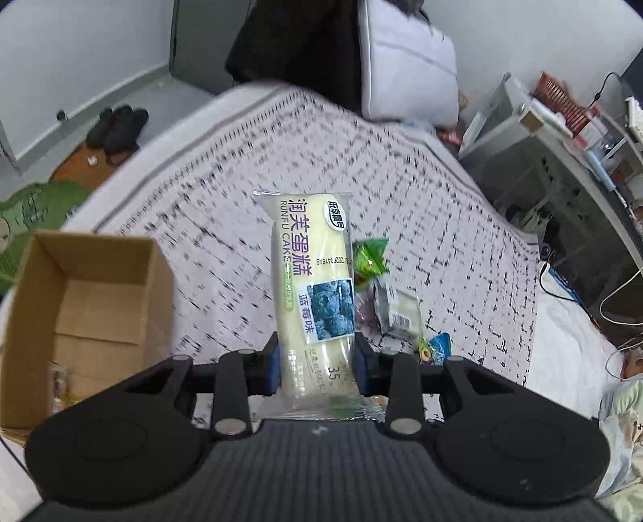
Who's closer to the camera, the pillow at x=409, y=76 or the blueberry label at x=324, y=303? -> The blueberry label.
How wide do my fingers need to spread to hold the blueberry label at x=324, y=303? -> 25 mm.
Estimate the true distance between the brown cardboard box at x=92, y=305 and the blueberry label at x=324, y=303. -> 292 mm.
